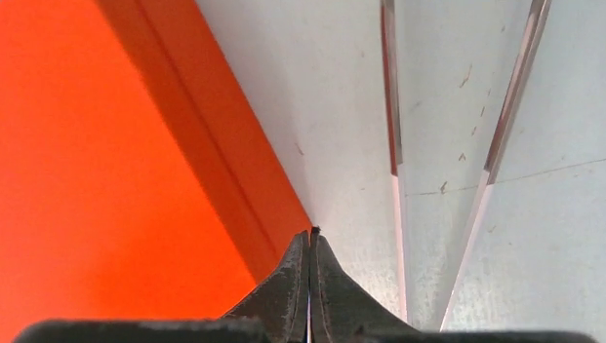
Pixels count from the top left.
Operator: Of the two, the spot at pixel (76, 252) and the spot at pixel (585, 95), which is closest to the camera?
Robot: the spot at pixel (585, 95)
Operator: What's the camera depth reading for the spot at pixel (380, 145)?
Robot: around 24.2 centimeters
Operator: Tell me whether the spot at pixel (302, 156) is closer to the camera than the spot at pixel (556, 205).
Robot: no
